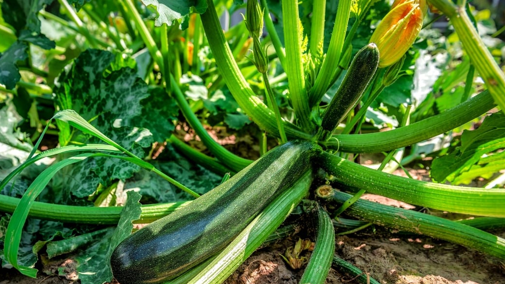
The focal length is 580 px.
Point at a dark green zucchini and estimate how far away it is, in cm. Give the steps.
Pixel: (209, 219)
Edges: (117, 279), (316, 146)
Apparent size = √((316 - 117)² + (279 - 146)²) = 239 px
Actual size ≈ 21.8 cm
Distance = focal length × actual size / apparent size = 580 × 21.8 / 239 = 52.9 cm
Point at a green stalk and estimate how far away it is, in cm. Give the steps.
Pixel: (413, 129)
Edges: (322, 145), (494, 105)
Apparent size = √((494 - 322)² + (145 - 105)²) = 177 px
Actual size ≈ 17.3 cm
Distance = focal length × actual size / apparent size = 580 × 17.3 / 177 = 56.7 cm
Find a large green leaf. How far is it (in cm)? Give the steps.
Pixel: (109, 117)
Edges: (92, 192), (115, 55)
Apparent size = √((115 - 92)² + (192 - 55)²) = 139 px
Actual size ≈ 16.8 cm
Distance = focal length × actual size / apparent size = 580 × 16.8 / 139 = 70.1 cm
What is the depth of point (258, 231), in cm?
53.7
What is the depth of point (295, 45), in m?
0.585
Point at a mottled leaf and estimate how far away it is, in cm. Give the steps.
Pixel: (98, 246)
Edges: (74, 272), (139, 196)
Apparent size = √((139 - 74)² + (272 - 196)²) = 100 px
Actual size ≈ 10.1 cm
Distance = focal length × actual size / apparent size = 580 × 10.1 / 100 = 58.6 cm
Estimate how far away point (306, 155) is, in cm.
59.9
